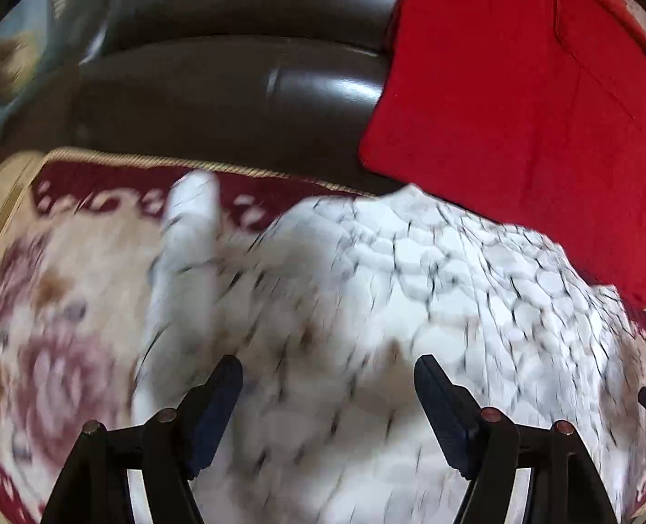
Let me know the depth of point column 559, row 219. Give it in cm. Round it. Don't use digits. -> thirty-three centimetres
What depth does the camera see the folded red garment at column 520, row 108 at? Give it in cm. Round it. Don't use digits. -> twenty-seven centimetres
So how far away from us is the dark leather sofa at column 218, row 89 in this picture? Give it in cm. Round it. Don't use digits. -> twenty-nine centimetres
